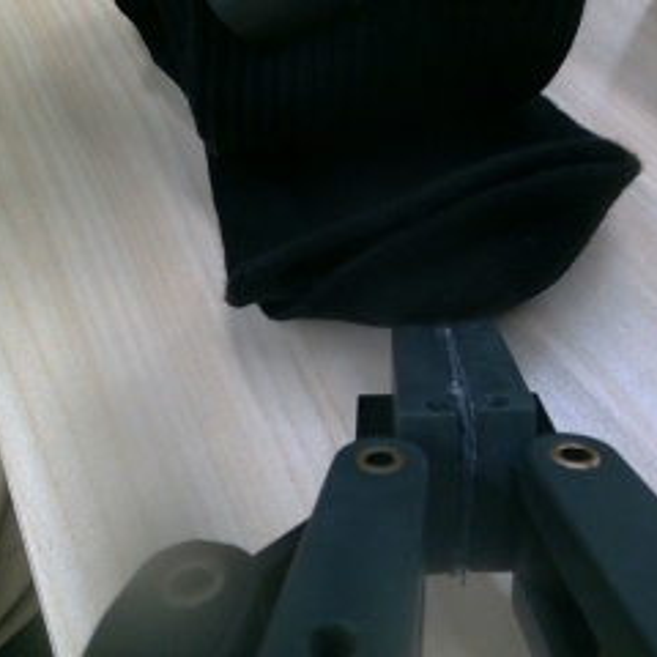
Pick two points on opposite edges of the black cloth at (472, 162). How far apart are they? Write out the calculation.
Actual size ≈ 8.4 cm
Endpoints: (209, 162), (636, 162)
Size in the image = 636 − 209 = 427 px
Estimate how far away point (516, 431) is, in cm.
7.0
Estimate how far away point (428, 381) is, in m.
0.08
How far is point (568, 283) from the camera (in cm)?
12.4
